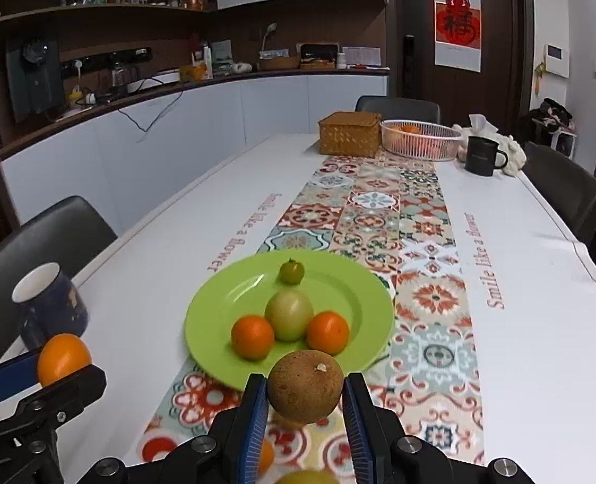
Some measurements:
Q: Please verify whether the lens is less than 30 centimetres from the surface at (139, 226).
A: no
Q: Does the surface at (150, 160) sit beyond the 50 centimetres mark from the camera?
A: yes
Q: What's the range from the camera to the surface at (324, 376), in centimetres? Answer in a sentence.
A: The distance between the lens and the surface at (324, 376) is 10.5 centimetres.
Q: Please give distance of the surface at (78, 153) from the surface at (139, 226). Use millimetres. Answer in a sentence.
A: The segment joining the surface at (78, 153) and the surface at (139, 226) has a length of 597 millimetres.
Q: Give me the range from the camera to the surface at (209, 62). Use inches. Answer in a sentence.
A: The distance between the lens and the surface at (209, 62) is 64.1 inches.
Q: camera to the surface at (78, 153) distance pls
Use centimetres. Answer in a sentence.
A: In camera coordinates, the surface at (78, 153) has a depth of 89.8 centimetres.
